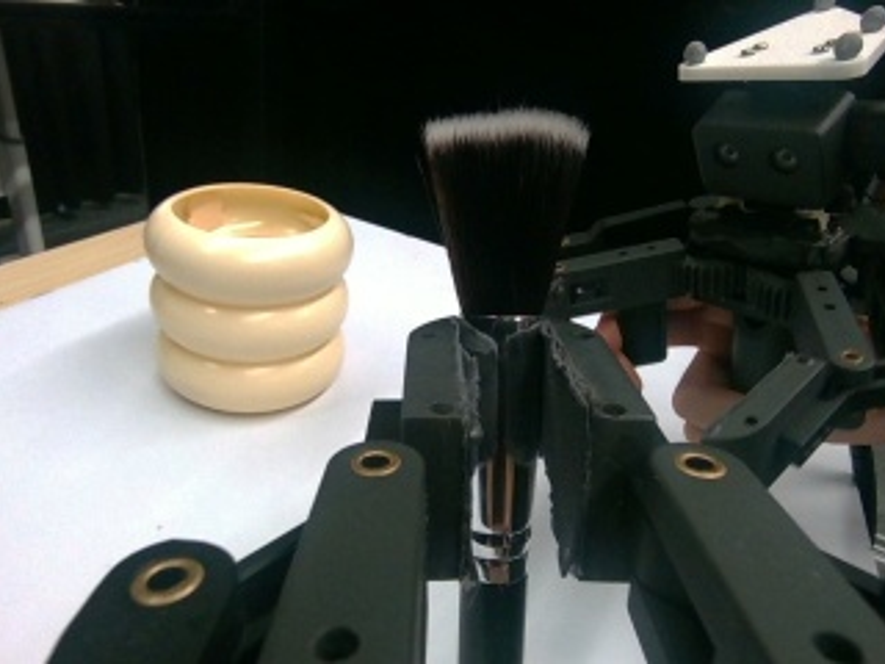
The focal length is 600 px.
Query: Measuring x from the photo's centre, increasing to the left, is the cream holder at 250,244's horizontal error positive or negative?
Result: positive
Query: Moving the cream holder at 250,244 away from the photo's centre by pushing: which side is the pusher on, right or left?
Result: right
